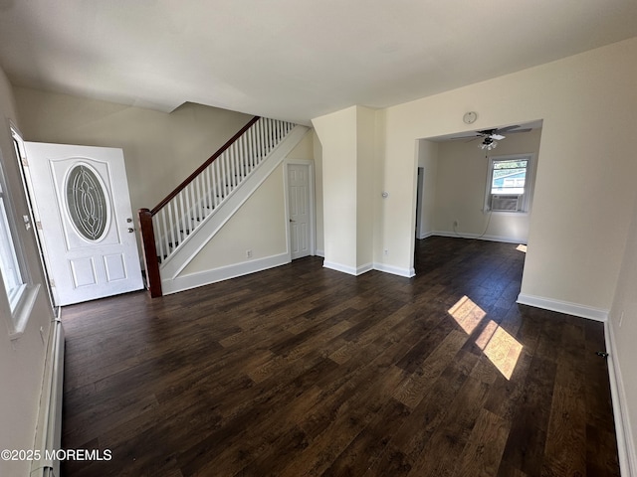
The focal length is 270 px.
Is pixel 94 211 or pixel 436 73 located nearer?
pixel 436 73

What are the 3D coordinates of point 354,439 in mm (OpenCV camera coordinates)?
(211, 1172, 1562)

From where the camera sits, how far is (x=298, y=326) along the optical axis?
2852mm

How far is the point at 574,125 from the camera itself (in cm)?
265

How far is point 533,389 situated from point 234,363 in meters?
2.28

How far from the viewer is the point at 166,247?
386 cm

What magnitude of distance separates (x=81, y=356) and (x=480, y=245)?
7084 millimetres

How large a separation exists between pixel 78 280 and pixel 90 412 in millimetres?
2412

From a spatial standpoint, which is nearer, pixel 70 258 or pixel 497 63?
pixel 497 63

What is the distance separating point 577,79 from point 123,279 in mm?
5780

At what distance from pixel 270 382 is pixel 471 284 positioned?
3219 millimetres

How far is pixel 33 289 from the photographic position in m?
2.10

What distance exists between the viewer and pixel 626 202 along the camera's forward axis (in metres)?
2.49

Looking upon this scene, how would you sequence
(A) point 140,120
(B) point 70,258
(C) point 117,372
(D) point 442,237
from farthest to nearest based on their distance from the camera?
(D) point 442,237, (A) point 140,120, (B) point 70,258, (C) point 117,372

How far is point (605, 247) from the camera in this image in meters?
2.65

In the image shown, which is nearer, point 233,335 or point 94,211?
point 233,335

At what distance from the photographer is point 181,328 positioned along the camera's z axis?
2869 mm

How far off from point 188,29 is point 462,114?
307 cm

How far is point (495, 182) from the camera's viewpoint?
6566 millimetres

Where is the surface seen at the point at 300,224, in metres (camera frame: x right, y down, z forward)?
(-0.38, -0.29, 5.49)

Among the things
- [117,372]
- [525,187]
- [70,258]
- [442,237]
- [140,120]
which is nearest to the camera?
[117,372]

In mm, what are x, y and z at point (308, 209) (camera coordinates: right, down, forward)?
(-215, -605, 5539)

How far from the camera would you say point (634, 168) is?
2.42 m
